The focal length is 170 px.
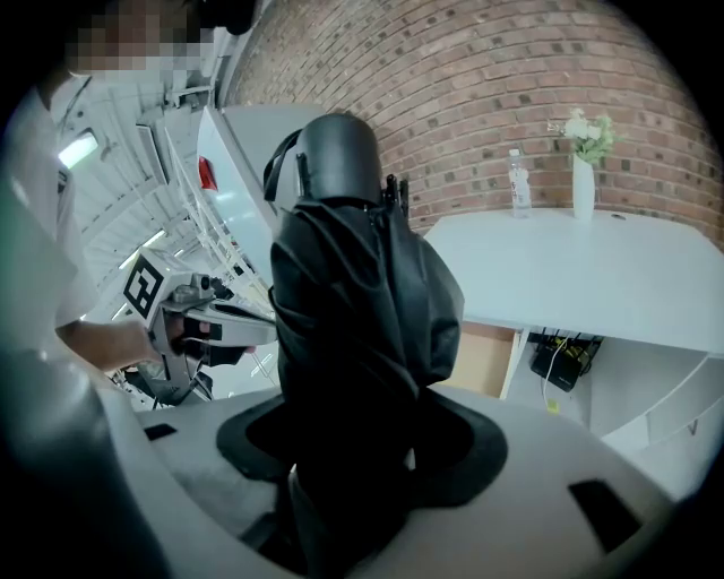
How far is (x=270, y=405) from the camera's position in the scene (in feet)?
0.224

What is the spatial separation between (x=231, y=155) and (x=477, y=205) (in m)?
0.916

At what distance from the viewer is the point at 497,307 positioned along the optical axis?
250 millimetres

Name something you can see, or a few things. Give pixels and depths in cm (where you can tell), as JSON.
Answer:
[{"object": "folded black umbrella", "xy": [355, 329], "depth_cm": 7.2}, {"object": "vase", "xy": [585, 187]}, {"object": "bottle", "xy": [517, 184]}]

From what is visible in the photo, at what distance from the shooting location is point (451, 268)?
38.7cm

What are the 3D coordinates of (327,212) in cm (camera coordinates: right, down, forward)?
(-1.5, -3.6, 6.8)

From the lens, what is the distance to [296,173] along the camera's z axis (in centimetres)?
7.2

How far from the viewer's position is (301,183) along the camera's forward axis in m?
0.072

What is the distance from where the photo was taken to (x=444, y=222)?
65.2 centimetres

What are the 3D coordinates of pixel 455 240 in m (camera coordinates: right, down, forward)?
(0.299, -0.174, 0.492)

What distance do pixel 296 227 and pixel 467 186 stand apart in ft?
2.620

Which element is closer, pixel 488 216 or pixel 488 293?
pixel 488 293

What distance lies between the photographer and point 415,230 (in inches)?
33.52

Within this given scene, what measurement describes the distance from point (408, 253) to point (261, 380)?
1.773 meters

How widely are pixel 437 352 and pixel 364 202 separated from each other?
3.39 inches

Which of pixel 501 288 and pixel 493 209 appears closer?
pixel 501 288

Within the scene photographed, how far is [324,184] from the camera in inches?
2.72
